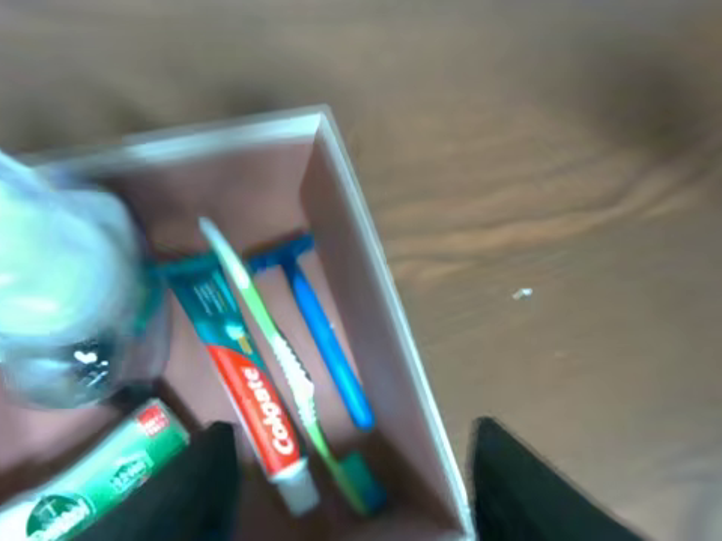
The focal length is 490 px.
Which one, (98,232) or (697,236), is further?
(697,236)

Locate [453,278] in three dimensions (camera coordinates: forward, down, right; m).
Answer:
(0.313, 0.005, 0.058)

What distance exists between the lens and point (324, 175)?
22.9 centimetres

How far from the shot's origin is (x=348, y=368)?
27.3cm

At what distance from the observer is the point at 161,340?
24.6 cm

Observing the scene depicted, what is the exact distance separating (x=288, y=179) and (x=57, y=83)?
0.510ft

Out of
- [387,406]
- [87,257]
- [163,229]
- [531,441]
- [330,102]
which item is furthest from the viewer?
[330,102]

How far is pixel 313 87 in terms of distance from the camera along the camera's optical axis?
1.062 ft

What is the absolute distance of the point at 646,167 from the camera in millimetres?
376

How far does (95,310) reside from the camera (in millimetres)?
144

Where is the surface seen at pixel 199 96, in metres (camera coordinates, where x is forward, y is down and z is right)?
(0.302, -0.109, -0.102)

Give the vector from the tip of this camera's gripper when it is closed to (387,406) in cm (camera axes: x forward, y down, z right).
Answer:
(14.9, 3.4, 1.8)

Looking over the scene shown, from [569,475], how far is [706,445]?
0.10 m

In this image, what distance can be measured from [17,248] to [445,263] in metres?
0.24

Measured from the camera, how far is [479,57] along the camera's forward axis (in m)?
0.36

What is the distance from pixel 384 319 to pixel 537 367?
146 millimetres

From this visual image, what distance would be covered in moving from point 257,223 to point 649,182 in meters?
0.29

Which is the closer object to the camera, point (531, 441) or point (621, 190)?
point (531, 441)

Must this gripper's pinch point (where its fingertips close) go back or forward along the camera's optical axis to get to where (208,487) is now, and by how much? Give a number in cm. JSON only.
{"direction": "back", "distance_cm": 2.0}

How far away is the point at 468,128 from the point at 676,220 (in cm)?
17.2

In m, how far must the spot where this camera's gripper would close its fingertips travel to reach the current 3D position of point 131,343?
0.12

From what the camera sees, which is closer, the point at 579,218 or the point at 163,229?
the point at 163,229

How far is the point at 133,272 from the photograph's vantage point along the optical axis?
0.556 feet

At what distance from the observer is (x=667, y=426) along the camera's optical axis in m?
0.32

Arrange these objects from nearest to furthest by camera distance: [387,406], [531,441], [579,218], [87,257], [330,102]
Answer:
[87,257] → [387,406] → [531,441] → [330,102] → [579,218]

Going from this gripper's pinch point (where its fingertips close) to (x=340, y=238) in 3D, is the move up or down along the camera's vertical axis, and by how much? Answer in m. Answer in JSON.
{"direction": "up", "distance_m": 0.050}

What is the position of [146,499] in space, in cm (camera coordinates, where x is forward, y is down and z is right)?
(6.2, 3.0, -2.8)
